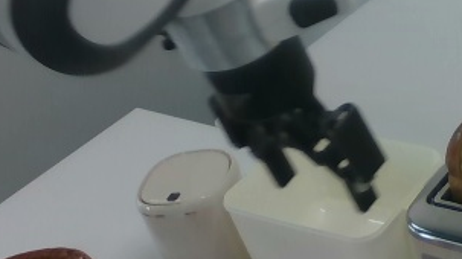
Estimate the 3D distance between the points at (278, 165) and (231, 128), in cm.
5.3
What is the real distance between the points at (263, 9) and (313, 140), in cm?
12.5
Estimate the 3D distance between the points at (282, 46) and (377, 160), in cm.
11.3
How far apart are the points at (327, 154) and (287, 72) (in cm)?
7.8
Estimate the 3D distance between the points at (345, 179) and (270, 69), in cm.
11.0
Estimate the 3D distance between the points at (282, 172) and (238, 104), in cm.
13.7
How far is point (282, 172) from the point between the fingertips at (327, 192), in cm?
4.6
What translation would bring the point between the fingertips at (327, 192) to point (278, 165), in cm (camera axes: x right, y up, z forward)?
-4.2, 2.3, 1.3
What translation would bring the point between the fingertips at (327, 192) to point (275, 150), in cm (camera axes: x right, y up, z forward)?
-4.4, 3.5, 0.6
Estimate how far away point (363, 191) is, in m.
0.714
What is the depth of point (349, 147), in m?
0.669
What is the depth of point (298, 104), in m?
0.668
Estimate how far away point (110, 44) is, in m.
0.538
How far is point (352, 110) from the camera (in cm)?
66.8
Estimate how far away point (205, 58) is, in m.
0.627
